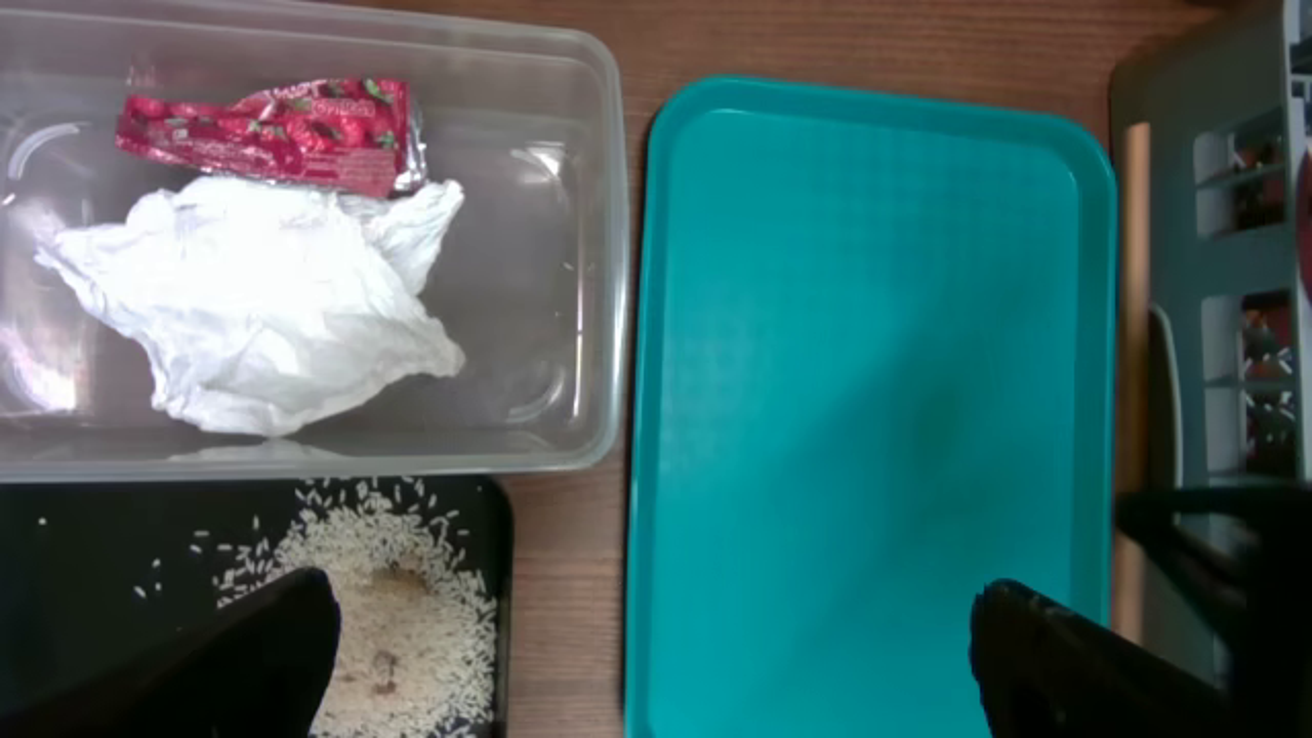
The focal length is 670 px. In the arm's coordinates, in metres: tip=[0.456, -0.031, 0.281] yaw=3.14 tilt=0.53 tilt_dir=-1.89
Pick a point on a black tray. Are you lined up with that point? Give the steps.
Black tray: pixel (78, 624)
Where the gripper would land: (568, 465)
Gap right in the image: about -0.241 m
Gap up in the image: about -0.085 m
Image right, in the arm's axes = (cos(yaw), sin(yaw)) = (cos(3.14), sin(3.14)) = (-1.000, 0.002)
Image up, in the arm's axes = (-sin(yaw), cos(yaw)) = (-0.002, -1.000)
Move = gap right * image right + gap up * image up = -0.241 * (-1.000, 0.002) + (-0.085) * (-0.002, -1.000) = (0.241, 0.085) m
Target = tip + move = (0.456, -0.031) + (0.241, 0.085) = (0.697, 0.054) m
Distance to move = sqrt(0.241^2 + 0.085^2) = 0.256 m
Lined up (within 0.02 m)? 0.256 >= 0.02, so no
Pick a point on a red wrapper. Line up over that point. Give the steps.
Red wrapper: pixel (320, 132)
Where the gripper would land: (568, 465)
Gap right in the image: about -0.120 m
Gap up in the image: about 0.159 m
Image right, in the arm's axes = (cos(yaw), sin(yaw)) = (cos(3.14), sin(3.14)) = (-1.000, 0.002)
Image up, in the arm's axes = (-sin(yaw), cos(yaw)) = (-0.002, -1.000)
Move = gap right * image right + gap up * image up = -0.120 * (-1.000, 0.002) + 0.159 * (-0.002, -1.000) = (0.120, -0.159) m
Target = tip + move = (0.456, -0.031) + (0.120, -0.159) = (0.576, -0.190) m
Distance to move = sqrt(0.120^2 + (-0.159)^2) = 0.199 m
Lined up before moving (within 0.02 m)? 0.199 >= 0.02, so no
